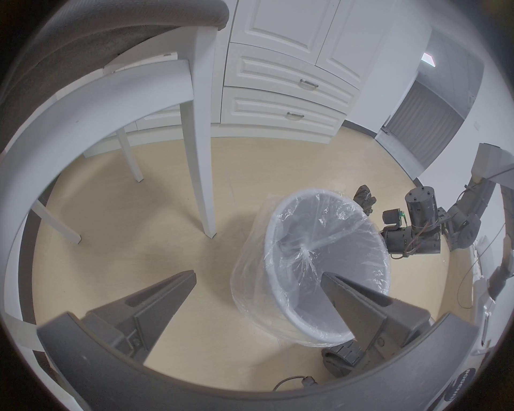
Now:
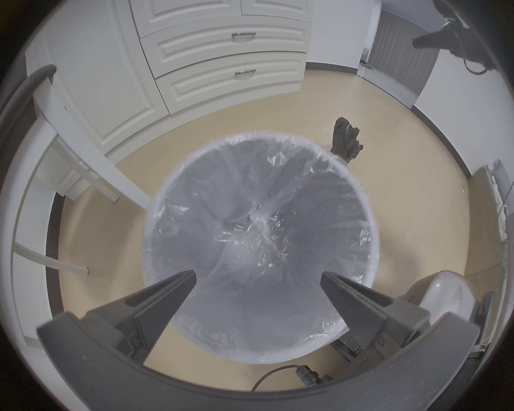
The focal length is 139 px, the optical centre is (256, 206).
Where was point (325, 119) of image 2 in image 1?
[344, 177]
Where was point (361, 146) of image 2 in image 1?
[371, 210]
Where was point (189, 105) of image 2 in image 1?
[239, 123]
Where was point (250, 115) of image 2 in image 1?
[286, 153]
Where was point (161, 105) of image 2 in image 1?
[217, 112]
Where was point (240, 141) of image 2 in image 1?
[325, 195]
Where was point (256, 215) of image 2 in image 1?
[305, 247]
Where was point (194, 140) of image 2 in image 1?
[235, 156]
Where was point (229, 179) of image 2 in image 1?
[307, 218]
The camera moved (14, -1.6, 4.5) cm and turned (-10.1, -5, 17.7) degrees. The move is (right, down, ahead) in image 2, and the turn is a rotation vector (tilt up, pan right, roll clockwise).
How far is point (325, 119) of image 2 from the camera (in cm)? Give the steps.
Match in image 1: (344, 177)
Lens distortion: too large to triangulate
Depth by eye: about 58.3 cm
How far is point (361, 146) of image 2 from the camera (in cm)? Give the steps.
Match in image 1: (371, 210)
Lens distortion: too large to triangulate
Depth by eye: about 36.9 cm
